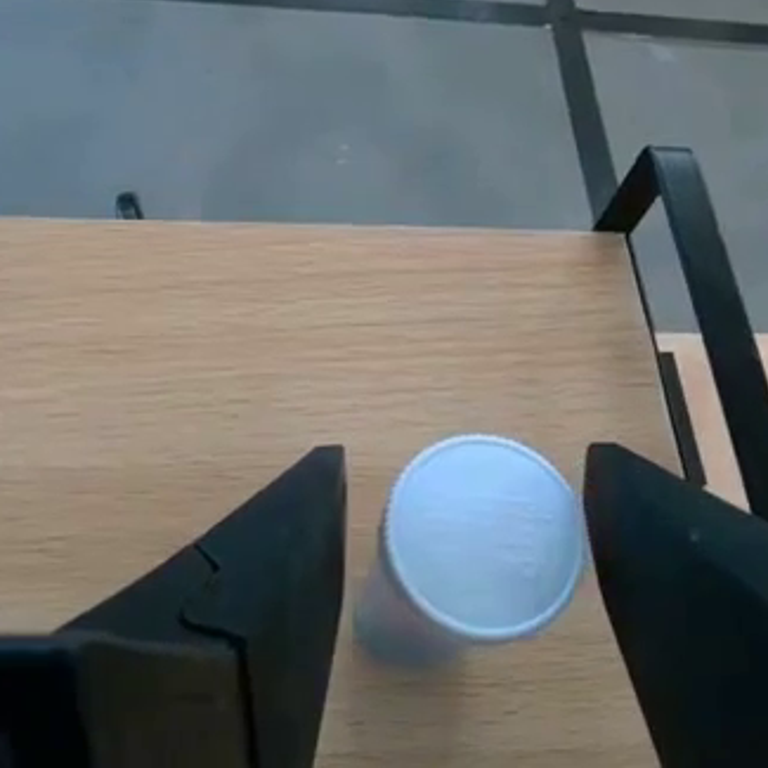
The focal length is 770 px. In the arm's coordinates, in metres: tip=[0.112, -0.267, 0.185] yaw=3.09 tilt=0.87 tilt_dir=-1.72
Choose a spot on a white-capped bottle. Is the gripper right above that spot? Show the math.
White-capped bottle: pixel (483, 537)
Where the gripper would land: (480, 473)
Error right in the image ≈ -0.003 m
Error up in the image ≈ -0.012 m
Image right, in the arm's axes = (cos(yaw), sin(yaw)) = (cos(3.09), sin(3.09)) = (-0.999, 0.052)
Image up, in the arm's axes = (-sin(yaw), cos(yaw)) = (-0.052, -0.999)
Move = error right × image right + error up × image up = -0.003 × (-0.999, 0.052) + (-0.012) × (-0.052, -0.999) = (0.004, 0.012) m
Target = tip + move = (0.112, -0.267) + (0.004, 0.012) = (0.116, -0.255) m
Distance to move = √(0.004² + 0.012²) = 0.013 m
Lined up (within 0.02 m)? 0.013 < 0.02, so yes
